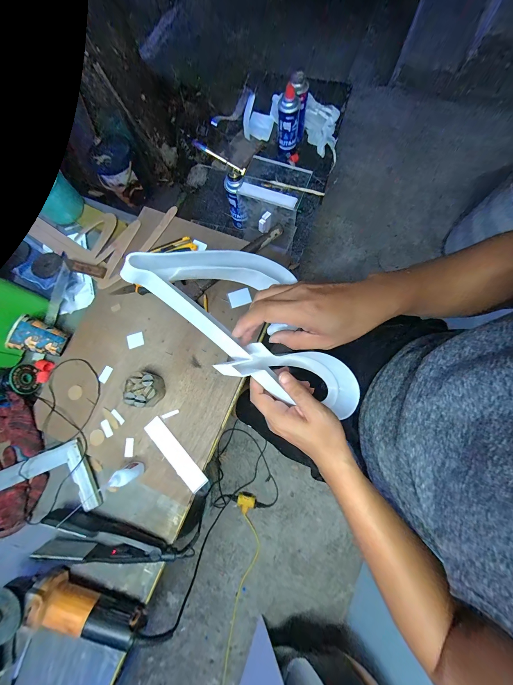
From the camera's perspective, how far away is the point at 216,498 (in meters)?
1.176

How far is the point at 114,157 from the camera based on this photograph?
3.807 ft

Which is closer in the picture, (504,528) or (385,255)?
(504,528)

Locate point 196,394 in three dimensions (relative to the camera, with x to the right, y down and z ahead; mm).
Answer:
(-135, 117, 546)

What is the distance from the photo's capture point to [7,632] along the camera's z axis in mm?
421

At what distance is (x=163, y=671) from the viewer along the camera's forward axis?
1056mm

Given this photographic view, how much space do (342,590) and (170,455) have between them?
1194 millimetres

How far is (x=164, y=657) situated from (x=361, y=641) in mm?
858

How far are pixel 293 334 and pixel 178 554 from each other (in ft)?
1.718

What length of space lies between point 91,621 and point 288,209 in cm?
92.2

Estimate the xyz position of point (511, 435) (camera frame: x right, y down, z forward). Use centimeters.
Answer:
(22.4, 8.2, 21.4)

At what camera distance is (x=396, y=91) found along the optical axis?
154.2 centimetres

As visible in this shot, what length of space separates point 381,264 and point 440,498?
136.5 centimetres

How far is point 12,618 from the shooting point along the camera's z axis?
42.4cm

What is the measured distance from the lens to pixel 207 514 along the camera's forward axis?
1185mm

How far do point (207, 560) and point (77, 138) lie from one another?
6.792 ft

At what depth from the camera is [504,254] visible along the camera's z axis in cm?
28.3

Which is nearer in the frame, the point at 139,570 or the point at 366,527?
the point at 366,527

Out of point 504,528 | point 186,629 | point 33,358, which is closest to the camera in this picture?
point 504,528

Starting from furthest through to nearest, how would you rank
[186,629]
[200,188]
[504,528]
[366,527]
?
[200,188], [186,629], [366,527], [504,528]

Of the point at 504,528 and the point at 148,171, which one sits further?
the point at 148,171

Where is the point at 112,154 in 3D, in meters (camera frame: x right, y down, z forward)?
(-0.702, -0.913, 1.185)

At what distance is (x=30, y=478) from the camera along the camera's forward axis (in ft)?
1.771
